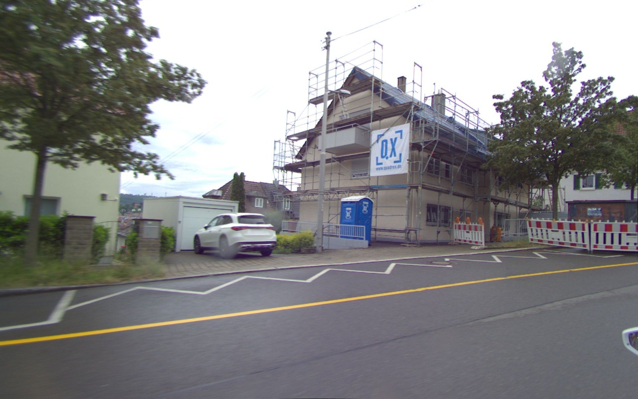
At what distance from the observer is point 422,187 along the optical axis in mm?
18656

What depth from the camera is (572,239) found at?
13878mm

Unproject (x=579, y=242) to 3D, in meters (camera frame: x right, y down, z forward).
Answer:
(9.00, 1.37, 11.41)

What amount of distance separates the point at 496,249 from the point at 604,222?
3.66 metres

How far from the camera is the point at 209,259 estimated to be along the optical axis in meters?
11.1

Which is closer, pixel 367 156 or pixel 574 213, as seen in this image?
pixel 574 213

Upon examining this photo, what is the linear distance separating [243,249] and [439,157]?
1349 cm

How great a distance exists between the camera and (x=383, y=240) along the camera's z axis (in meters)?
17.8

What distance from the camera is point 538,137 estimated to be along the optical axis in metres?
13.7

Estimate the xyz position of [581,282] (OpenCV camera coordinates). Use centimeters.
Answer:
(509, 152, 642)

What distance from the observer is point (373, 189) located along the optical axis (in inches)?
759

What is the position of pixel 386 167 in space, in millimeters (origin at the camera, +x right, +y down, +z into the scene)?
(3380, -1702, 16995)

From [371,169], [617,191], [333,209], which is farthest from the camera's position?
[617,191]

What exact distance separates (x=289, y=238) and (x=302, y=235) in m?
0.73

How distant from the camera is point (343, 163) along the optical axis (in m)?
21.3

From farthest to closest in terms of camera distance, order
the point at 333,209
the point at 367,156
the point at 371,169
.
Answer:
the point at 333,209
the point at 367,156
the point at 371,169

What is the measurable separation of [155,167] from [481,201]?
2092 cm

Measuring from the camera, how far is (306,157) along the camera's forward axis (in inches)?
944

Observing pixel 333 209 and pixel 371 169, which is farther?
pixel 333 209

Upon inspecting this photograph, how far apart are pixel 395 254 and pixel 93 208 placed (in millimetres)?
11664

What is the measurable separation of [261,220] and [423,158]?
11.0 m

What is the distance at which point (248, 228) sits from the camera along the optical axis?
11.5 metres

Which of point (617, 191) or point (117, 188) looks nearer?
point (117, 188)
